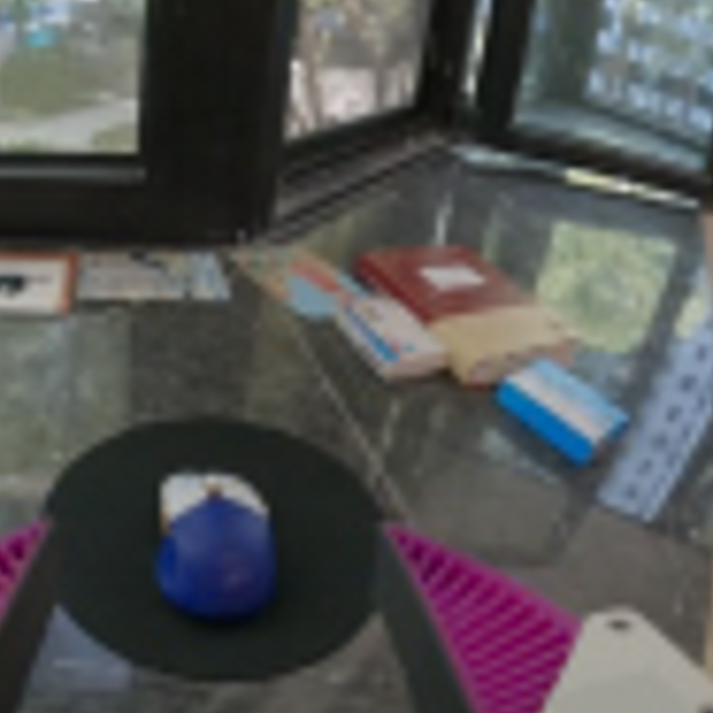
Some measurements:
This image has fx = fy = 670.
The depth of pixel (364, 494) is 46.4 cm.
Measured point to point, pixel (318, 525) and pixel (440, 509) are 9.1 cm apart.
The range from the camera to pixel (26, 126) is 64.1 cm.
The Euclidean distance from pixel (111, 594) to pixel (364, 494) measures 18.7 cm.
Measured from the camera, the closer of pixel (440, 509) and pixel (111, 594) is pixel (111, 594).
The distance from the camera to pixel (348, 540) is 42.5 cm.
